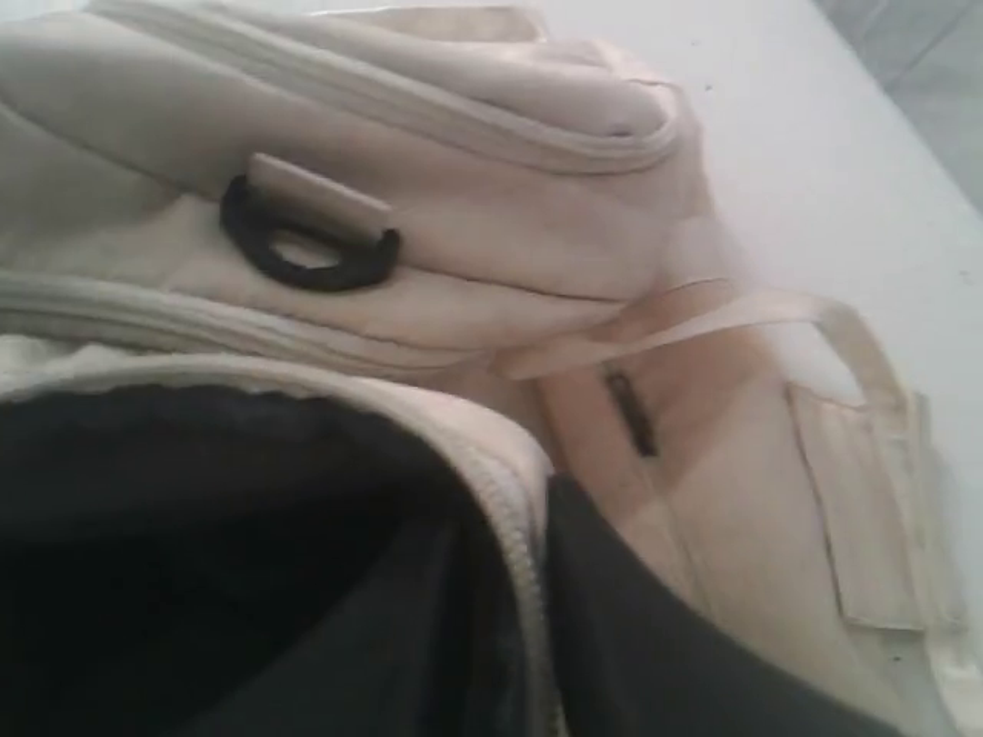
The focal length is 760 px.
What move in the plane normal to the approach direction makes the tool tip face the zipper seen at 329,77 head-on? left: 0.043 m, up: 0.068 m
What move in the plane normal to the approach direction makes the tool tip face the bag seen at 410,260 head-on? left: 0.024 m, up: 0.016 m
What move in the plane normal to the approach direction makes the tool tip face the black clip seen at 251,223 head-on? left: 0.066 m, up: 0.031 m
Would moving the gripper 0.2 m in its pointing direction leave it still before the zipper seen at 329,77? Reply YES or NO. NO
